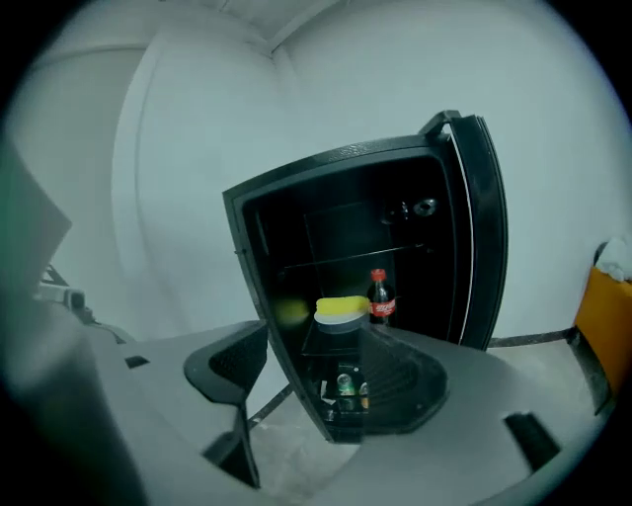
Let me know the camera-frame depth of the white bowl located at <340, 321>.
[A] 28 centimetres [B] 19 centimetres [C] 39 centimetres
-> C
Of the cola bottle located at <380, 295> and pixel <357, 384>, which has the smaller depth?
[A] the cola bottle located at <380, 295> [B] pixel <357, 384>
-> A
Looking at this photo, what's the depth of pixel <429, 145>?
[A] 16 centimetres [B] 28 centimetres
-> A
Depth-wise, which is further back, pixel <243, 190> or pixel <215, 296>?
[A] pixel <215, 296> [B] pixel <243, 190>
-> A
